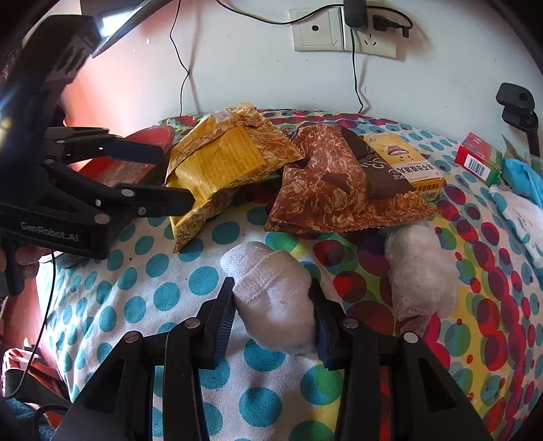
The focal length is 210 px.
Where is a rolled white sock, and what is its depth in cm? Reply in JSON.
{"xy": [271, 288], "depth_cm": 9.6}
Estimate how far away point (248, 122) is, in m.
0.15
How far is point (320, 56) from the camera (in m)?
0.25
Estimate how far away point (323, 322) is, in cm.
7.9
